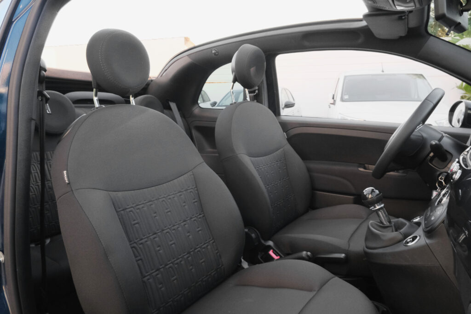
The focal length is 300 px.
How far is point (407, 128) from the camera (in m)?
1.031
